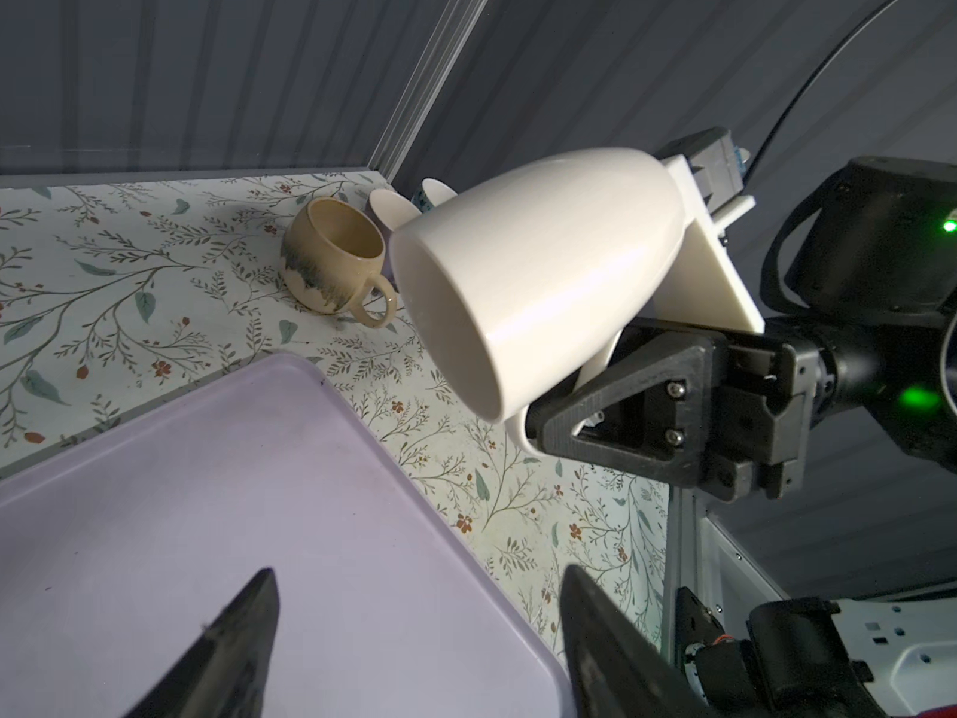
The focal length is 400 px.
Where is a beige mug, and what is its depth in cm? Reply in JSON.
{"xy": [335, 261], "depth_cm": 37.7}
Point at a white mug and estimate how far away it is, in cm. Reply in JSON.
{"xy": [527, 274], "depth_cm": 13.0}
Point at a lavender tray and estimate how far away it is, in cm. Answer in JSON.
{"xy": [155, 528], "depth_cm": 25.2}
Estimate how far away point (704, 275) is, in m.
0.183
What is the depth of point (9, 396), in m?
0.252
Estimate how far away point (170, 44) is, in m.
0.374
